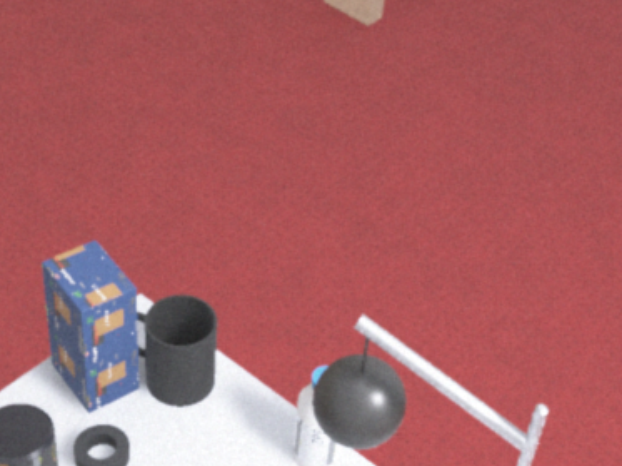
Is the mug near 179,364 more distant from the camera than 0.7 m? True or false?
true
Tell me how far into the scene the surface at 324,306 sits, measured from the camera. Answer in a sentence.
It's 2.57 m away.
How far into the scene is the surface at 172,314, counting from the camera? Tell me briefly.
Maybe 1.41 m.
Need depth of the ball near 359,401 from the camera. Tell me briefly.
Roughly 0.85 m.
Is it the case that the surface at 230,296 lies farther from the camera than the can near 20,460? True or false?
true
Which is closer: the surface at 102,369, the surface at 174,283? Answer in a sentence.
The surface at 102,369 is the nearer one.
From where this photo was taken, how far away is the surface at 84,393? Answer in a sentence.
It's about 1.37 m away.
